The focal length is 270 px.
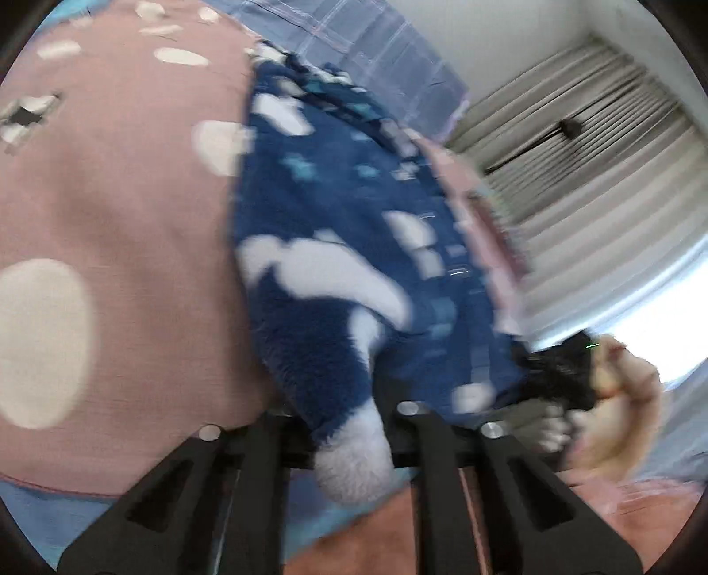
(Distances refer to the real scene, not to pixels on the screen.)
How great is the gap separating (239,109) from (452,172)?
94.4 centimetres

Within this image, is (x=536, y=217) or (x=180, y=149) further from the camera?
(x=536, y=217)

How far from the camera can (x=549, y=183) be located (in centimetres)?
109.0

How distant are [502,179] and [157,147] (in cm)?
162.8

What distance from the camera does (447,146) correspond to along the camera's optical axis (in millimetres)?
1570

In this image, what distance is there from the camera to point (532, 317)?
3.840 ft

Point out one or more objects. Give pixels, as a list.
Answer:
- small navy fleece garment (336, 248)
- pink spotted bed cover (115, 212)

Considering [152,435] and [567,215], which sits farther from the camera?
[567,215]

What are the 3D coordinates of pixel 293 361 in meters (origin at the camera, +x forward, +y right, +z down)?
(0.084, -0.019, 0.024)

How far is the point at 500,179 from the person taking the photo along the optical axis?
130.7cm

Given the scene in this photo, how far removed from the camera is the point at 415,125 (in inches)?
46.29

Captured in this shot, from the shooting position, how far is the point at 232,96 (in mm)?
202

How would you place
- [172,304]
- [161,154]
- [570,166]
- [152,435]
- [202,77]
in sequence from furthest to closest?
[570,166], [202,77], [161,154], [172,304], [152,435]

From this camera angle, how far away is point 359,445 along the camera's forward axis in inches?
2.54

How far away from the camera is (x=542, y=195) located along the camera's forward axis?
1127mm

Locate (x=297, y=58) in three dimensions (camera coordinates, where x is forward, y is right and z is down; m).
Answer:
(0.294, -0.080, -0.345)

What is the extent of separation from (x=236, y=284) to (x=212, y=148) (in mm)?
107

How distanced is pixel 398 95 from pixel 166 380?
1370mm
